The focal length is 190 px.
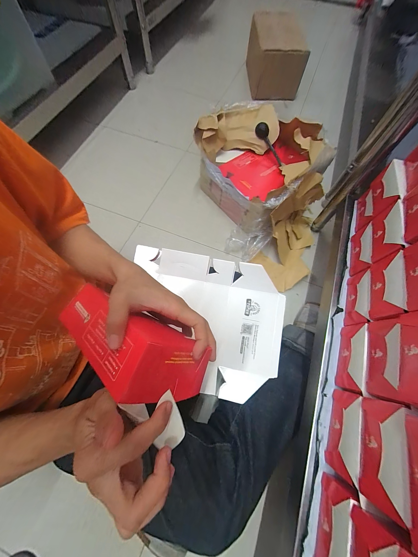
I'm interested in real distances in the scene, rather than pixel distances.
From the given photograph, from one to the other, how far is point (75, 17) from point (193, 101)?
1.871 feet

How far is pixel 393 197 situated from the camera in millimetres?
370

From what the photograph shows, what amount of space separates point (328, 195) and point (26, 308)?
82.2cm

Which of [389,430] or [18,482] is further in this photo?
[18,482]

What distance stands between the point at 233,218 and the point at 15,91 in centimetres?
77.1

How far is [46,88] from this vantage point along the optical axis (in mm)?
618

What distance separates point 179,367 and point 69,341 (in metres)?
0.22

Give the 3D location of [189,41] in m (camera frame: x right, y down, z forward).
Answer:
(-0.113, -1.382, 1.133)

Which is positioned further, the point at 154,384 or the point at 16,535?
the point at 16,535

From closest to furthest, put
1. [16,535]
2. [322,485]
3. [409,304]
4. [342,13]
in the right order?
[409,304] → [322,485] → [16,535] → [342,13]

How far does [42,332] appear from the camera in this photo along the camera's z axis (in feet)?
0.93

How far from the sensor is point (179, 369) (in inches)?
8.47

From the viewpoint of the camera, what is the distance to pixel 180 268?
439mm

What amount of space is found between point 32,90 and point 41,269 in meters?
0.76

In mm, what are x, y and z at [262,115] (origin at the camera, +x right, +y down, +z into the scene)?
(162, -495, 592)

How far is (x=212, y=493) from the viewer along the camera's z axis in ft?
0.95

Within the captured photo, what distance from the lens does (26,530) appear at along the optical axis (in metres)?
0.40

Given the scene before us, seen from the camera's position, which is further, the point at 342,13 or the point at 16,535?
the point at 342,13

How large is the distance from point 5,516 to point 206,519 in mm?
466

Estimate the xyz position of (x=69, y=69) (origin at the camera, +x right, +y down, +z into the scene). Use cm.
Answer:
(-70.6, -106.1, 98.5)

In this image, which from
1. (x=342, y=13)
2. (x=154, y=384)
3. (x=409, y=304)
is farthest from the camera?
(x=342, y=13)

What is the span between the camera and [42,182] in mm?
265

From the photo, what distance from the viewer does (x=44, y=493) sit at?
447mm
